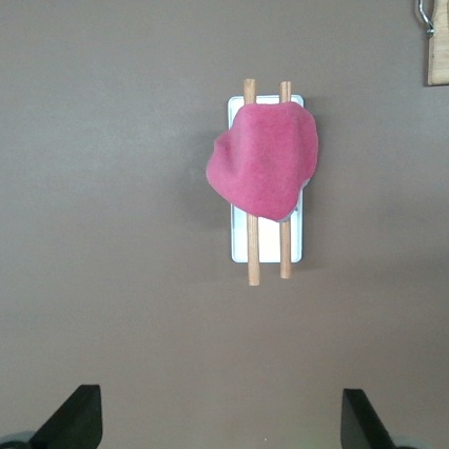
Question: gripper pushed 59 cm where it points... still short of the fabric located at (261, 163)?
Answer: no

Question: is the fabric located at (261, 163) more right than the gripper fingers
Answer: yes

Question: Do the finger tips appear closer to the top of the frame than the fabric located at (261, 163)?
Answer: no

